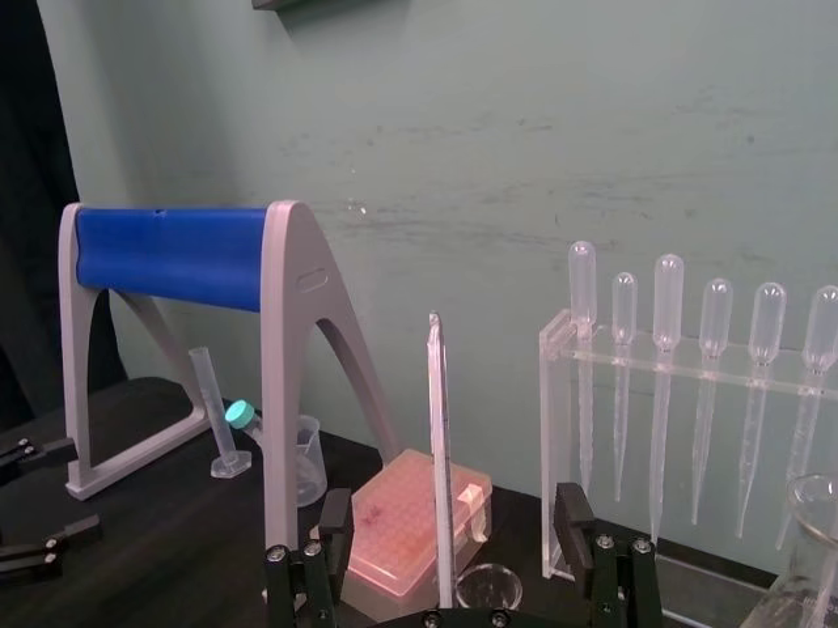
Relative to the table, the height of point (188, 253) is 24.1 cm.
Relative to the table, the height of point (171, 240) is 25.0 cm.
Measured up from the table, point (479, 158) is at 26.3 cm.
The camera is 31.6 cm above the table.
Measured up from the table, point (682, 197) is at 21.4 cm.
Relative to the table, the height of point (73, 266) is 22.5 cm.
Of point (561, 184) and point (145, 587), point (561, 184) is higher.
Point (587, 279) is 22.1 cm above the table.
